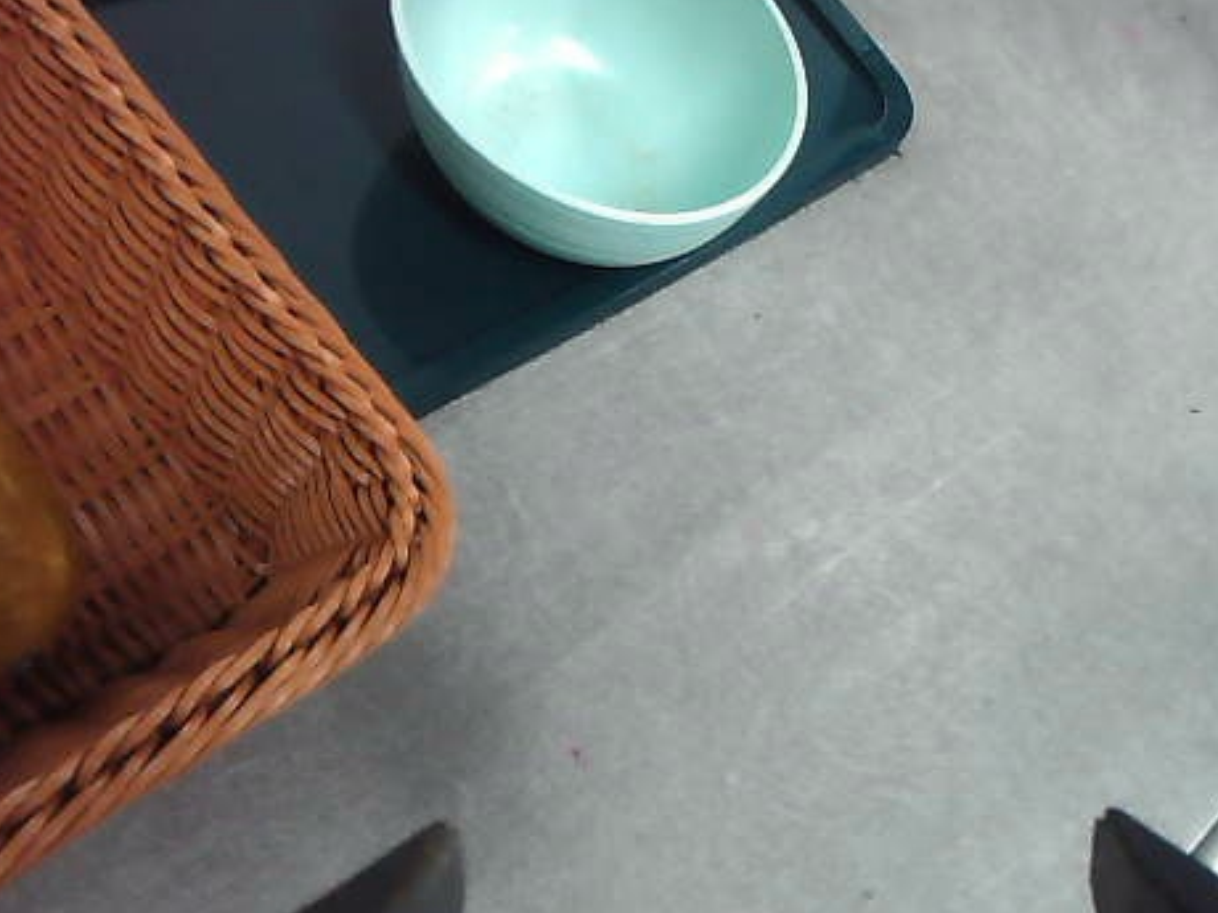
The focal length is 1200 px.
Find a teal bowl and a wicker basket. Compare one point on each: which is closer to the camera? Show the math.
Teal bowl: pixel (607, 86), depth ≈ 40.1 cm
Wicker basket: pixel (260, 501), depth ≈ 29.8 cm
Depths: 29.8 < 40.1
Answer: wicker basket
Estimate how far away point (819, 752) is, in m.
0.35
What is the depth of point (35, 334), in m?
0.30
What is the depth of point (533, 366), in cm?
36.5
